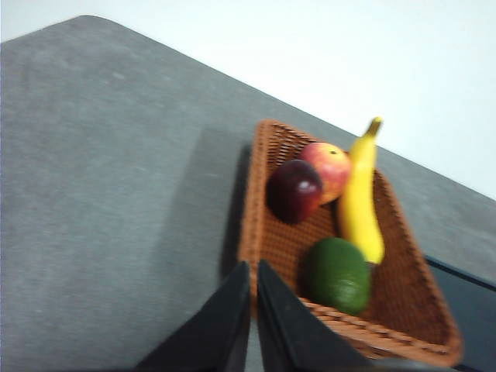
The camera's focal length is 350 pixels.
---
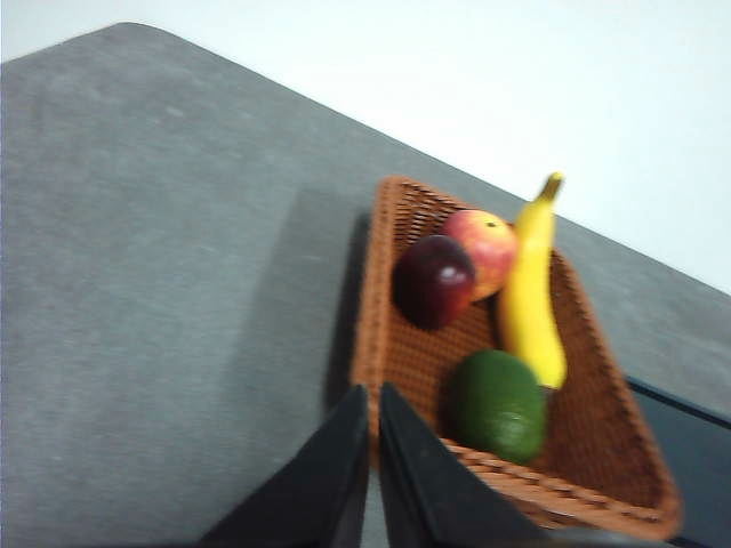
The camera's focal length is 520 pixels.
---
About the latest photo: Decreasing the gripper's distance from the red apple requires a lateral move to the right.
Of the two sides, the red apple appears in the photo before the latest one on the right.
